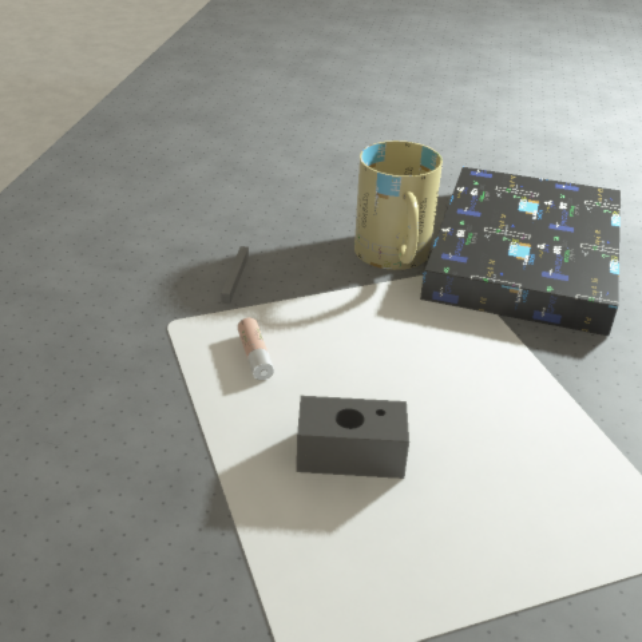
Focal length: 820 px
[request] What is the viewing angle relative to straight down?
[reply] About 53 degrees.
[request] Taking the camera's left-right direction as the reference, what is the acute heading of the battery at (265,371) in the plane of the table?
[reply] About 74 degrees.
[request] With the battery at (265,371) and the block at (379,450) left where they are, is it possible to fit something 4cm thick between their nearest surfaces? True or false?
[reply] True.
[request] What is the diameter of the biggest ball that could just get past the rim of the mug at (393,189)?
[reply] About 8cm.
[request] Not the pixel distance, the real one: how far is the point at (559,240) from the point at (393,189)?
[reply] About 18cm.
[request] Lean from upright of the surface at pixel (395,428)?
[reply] About 90 degrees.
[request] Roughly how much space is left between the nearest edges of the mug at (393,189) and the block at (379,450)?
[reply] About 20cm.
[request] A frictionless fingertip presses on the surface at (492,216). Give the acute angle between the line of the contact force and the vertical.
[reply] About 0 degrees.
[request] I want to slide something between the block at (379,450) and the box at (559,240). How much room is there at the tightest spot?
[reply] About 18cm.
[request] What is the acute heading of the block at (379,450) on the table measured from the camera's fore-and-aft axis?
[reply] About 89 degrees.
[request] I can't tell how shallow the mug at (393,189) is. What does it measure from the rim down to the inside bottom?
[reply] About 9cm.
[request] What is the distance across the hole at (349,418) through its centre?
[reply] About 2cm.
